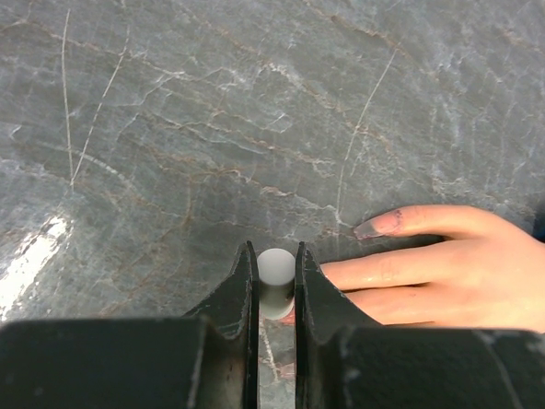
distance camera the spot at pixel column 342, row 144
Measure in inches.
The depth is 7.8 inches.
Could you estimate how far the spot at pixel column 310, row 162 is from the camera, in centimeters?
Estimated at 19.0 centimeters.
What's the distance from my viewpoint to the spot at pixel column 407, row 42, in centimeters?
I'd say 22.4 centimeters.
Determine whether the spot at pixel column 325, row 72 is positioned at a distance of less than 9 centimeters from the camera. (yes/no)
no
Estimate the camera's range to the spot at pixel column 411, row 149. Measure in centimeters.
About 21.6 centimeters from the camera.
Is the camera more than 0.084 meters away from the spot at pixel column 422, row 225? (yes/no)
yes
